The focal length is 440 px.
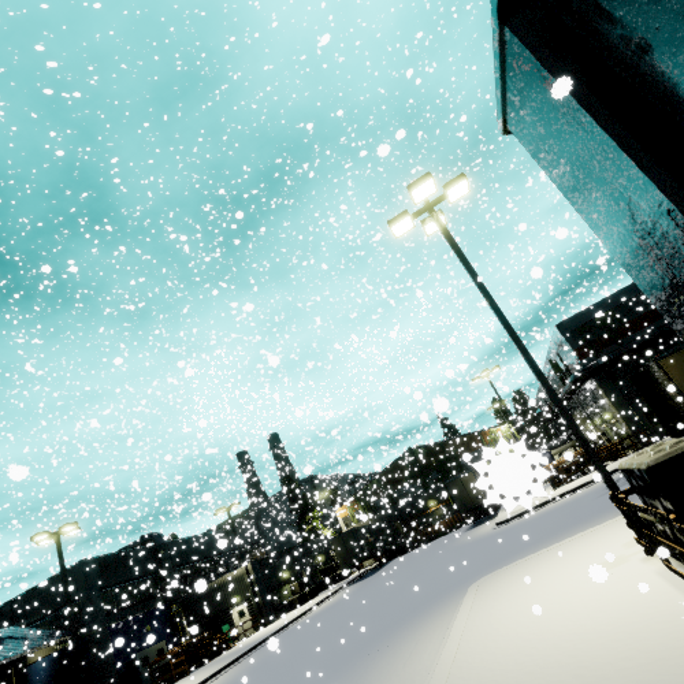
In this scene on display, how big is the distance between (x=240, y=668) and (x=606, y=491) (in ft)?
66.0

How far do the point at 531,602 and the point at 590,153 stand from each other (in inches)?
369

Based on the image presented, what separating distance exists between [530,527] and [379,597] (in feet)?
28.1

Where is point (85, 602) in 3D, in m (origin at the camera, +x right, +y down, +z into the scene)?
(-18.52, 18.96, 31.19)

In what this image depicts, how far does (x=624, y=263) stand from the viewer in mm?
2948

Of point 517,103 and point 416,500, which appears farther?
point 416,500

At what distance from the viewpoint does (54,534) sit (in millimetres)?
23574

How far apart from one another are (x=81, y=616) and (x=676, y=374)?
130 feet

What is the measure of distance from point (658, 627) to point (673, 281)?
5471mm

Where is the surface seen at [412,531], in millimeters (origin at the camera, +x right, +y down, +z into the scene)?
(8353, 22357, 50076)

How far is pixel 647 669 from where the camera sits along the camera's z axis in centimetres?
463

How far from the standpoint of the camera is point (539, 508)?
86.4 ft

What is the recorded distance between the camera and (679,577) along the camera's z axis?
6.58 metres

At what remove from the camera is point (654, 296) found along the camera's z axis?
9.18 ft

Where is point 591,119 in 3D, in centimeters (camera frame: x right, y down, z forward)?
(138, -122, 245)

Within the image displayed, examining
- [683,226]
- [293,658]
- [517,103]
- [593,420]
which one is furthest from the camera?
[593,420]

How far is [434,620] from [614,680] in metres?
8.76

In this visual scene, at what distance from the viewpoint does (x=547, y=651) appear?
6219 millimetres

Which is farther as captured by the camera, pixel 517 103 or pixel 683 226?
pixel 517 103

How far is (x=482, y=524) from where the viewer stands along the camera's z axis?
34.8m

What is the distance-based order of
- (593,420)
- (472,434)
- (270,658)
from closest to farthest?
(270,658)
(593,420)
(472,434)

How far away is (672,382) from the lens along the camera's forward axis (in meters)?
13.7

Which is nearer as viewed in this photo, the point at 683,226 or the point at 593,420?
the point at 683,226
